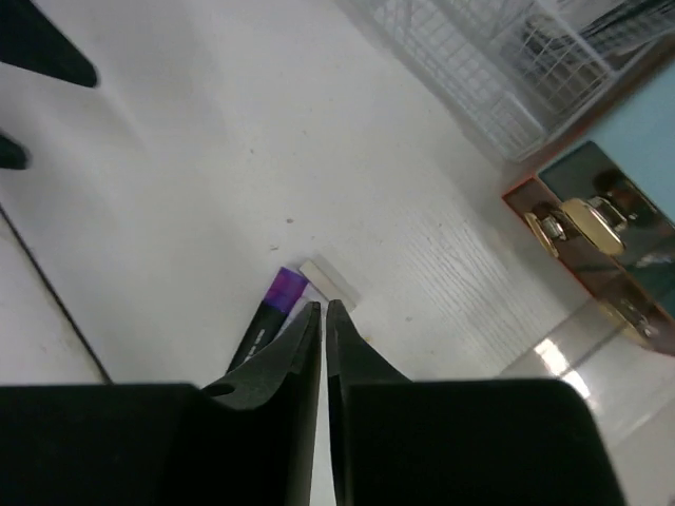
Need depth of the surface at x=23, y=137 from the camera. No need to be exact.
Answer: 38 cm.
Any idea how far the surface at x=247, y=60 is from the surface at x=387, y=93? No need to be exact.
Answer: 13 cm.
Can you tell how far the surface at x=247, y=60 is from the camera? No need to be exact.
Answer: 37 cm.
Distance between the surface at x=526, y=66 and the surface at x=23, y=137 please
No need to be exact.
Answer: 45 cm.
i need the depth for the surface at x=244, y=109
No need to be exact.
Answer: 37 cm.
